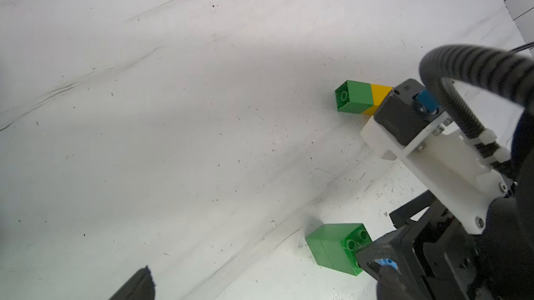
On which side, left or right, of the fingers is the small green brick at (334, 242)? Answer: right
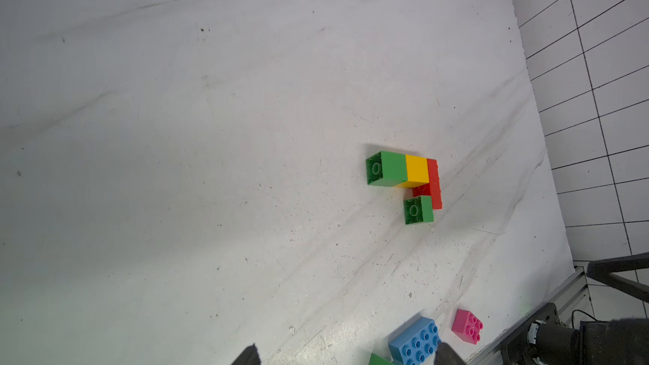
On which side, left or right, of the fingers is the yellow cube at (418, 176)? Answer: right
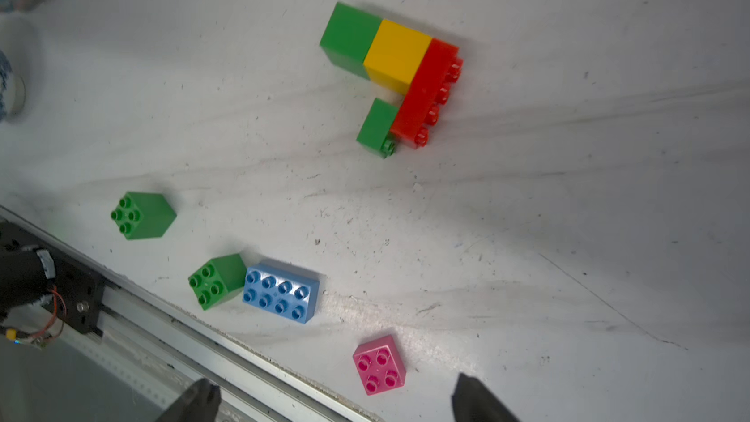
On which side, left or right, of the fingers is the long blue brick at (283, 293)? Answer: left
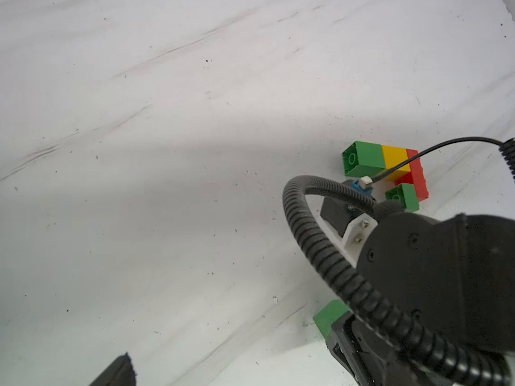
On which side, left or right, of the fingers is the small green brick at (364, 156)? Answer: right
